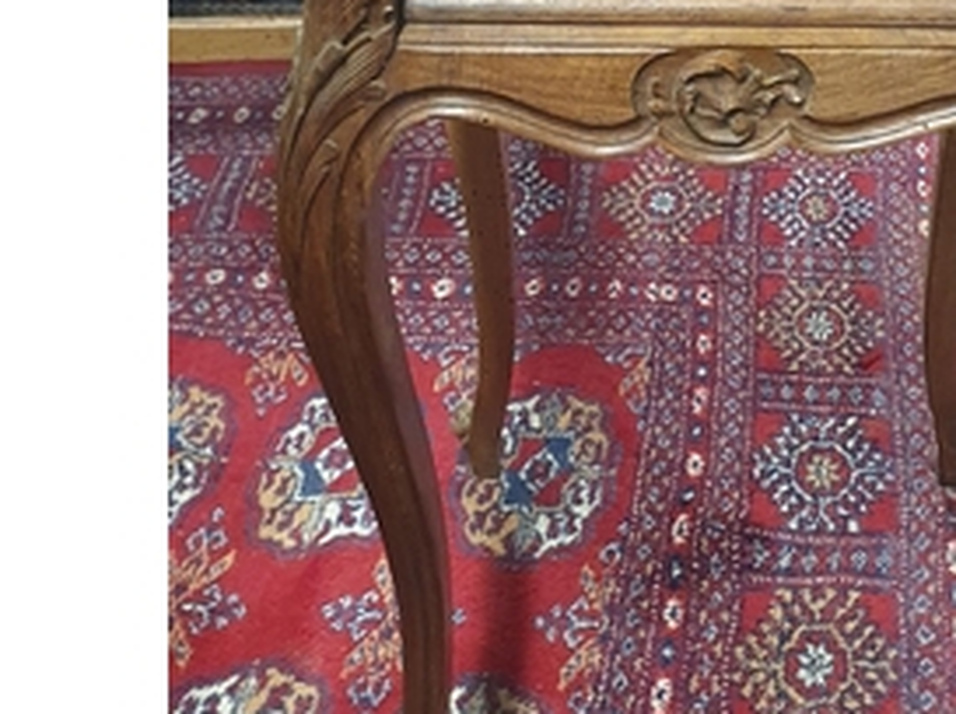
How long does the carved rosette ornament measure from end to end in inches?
about 3 inches
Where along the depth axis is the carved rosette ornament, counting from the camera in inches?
about 43 inches
